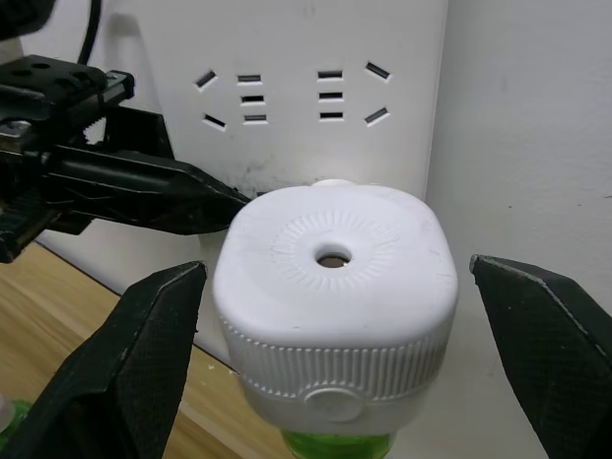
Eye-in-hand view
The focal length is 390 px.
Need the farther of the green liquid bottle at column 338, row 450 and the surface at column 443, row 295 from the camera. green liquid bottle at column 338, row 450
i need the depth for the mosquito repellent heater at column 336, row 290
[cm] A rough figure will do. 9
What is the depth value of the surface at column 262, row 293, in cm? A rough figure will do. 9
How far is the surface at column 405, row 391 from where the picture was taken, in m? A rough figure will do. 0.09
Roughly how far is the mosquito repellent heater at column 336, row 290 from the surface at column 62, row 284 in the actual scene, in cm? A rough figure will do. 45
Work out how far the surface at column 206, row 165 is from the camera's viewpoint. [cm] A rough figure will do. 15
